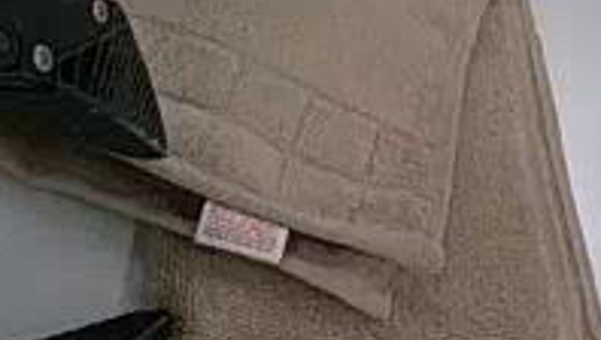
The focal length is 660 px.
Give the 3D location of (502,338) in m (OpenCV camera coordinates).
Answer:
(0.075, 0.062, 0.232)

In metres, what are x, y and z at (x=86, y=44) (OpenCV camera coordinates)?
(-0.050, -0.030, 0.171)

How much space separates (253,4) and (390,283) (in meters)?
0.129

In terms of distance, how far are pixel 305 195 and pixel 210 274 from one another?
0.139 ft

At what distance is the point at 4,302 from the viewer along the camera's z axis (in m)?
0.201

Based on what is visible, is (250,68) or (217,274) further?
(250,68)

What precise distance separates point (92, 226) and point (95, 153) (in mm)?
25

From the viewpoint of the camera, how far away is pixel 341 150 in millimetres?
252

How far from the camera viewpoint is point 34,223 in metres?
0.218

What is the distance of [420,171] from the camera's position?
0.849ft

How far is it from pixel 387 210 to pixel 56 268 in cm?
11.1

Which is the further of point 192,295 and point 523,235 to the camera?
point 523,235

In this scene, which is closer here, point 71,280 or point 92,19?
point 92,19

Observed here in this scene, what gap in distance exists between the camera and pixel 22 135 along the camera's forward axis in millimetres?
226

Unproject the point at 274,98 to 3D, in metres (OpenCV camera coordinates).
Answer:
(-0.009, -0.026, 0.257)

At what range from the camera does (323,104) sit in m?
0.263

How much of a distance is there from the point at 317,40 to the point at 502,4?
12.0 cm

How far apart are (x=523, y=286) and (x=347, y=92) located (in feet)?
0.345

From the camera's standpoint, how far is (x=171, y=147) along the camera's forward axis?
229 millimetres

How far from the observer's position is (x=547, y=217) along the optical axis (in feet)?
0.897

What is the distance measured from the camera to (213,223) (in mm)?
220

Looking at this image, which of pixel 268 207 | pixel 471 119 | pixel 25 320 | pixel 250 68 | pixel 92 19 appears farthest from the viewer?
pixel 471 119

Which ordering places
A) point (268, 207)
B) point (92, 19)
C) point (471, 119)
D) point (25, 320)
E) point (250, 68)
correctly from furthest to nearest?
1. point (471, 119)
2. point (250, 68)
3. point (268, 207)
4. point (25, 320)
5. point (92, 19)
